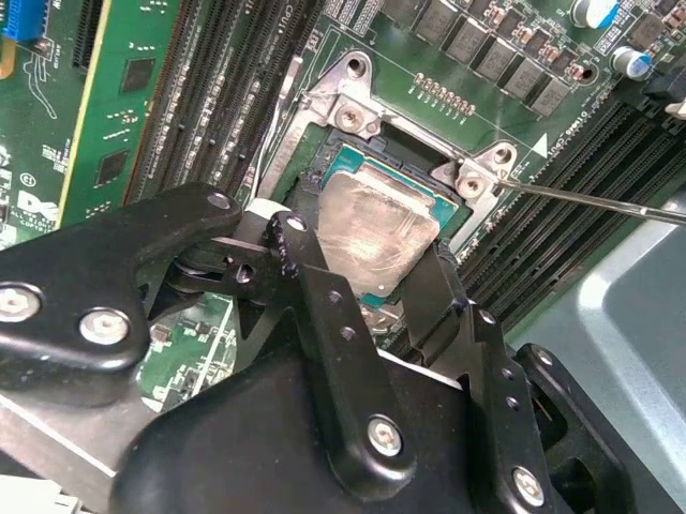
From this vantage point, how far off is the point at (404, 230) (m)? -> Around 0.143 m.
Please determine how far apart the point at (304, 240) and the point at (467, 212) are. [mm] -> Just about 70 mm.
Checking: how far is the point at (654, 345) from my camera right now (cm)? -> 13.9 cm.
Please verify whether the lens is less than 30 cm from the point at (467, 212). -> Yes.
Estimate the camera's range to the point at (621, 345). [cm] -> The depth is 14.8 cm.
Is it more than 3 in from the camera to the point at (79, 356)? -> No.
